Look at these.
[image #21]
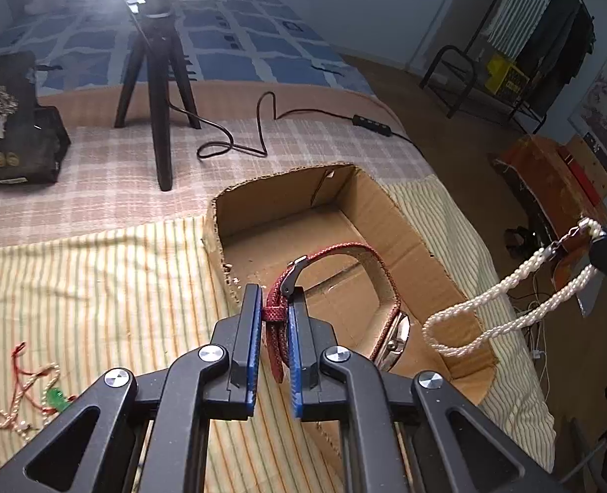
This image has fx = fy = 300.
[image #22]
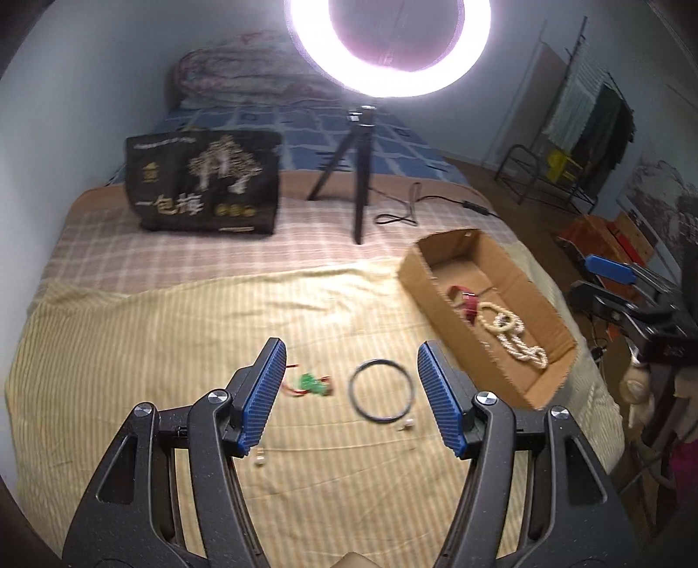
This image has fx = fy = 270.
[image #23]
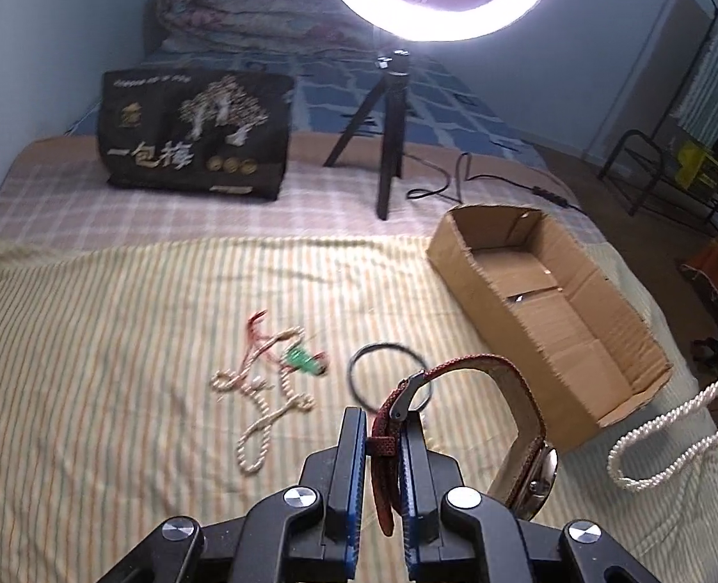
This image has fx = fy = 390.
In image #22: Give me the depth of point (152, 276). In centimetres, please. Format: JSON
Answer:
{"answer_cm": 28.0}
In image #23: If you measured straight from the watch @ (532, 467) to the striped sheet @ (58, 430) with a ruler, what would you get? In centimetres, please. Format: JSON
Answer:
{"answer_cm": 30.5}
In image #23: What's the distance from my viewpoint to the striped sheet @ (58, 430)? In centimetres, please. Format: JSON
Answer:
{"answer_cm": 21.8}
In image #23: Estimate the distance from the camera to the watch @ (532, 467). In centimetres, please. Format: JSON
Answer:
{"answer_cm": 10.4}
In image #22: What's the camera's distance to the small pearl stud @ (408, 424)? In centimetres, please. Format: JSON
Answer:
{"answer_cm": 24.1}
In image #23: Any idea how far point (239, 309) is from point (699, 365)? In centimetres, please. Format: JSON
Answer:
{"answer_cm": 143.4}
